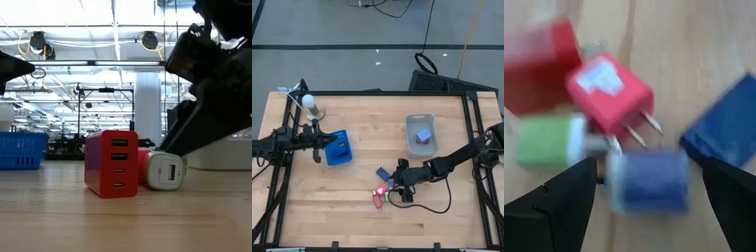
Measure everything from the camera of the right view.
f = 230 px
Query: What is the distance that the fingertips are from the purple charger at pixel <651, 181>? Use millimetres.
Result: about 12 millimeters
